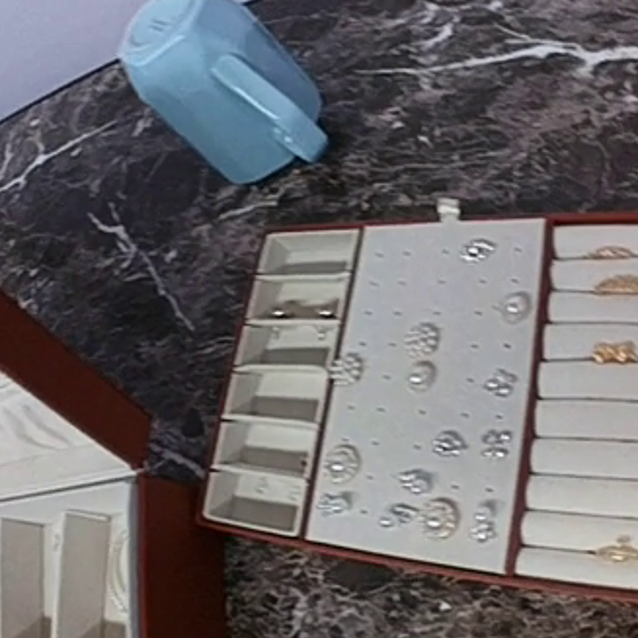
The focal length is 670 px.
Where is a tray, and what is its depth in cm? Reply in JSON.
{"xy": [607, 420], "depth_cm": 24.2}
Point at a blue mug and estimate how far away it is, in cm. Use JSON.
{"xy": [221, 80], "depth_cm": 31.7}
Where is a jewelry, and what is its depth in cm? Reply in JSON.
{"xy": [449, 443], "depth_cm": 26.4}
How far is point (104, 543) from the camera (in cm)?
34.0
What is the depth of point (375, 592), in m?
0.279
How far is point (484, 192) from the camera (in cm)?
32.4
